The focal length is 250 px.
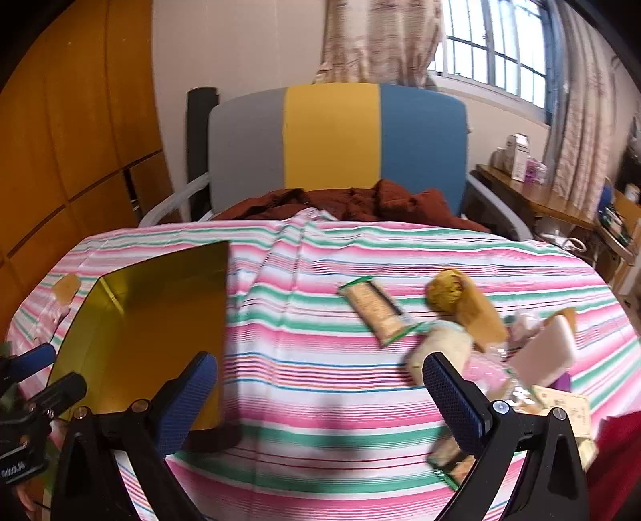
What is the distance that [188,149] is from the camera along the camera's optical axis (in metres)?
1.016

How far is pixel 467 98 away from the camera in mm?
821

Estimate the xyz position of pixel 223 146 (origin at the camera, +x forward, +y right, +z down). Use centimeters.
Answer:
(91.8, -42.4, -59.9)

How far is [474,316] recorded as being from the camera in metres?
0.234

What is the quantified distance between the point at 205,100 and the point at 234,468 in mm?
1380

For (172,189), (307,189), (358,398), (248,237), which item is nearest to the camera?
(358,398)

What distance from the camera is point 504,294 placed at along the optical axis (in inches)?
12.51

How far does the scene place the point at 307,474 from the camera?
0.517 ft

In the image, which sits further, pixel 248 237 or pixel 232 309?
pixel 248 237

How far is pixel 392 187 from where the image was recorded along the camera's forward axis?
0.736 meters

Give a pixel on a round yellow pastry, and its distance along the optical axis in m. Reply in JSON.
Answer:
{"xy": [445, 289], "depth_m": 0.282}

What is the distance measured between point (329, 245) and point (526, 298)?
1.185 feet

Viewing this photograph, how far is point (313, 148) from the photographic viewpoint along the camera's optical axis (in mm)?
869

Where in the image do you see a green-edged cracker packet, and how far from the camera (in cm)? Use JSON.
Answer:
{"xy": [374, 310], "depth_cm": 28.4}

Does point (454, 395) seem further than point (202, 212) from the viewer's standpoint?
No

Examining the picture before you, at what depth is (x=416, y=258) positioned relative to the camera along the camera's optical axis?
15.47 inches

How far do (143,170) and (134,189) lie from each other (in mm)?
130

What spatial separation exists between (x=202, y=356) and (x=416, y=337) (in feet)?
0.811

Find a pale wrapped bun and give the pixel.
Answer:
(438, 352)

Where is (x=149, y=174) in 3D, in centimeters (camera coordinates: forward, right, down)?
(108.2, -98.3, -61.5)
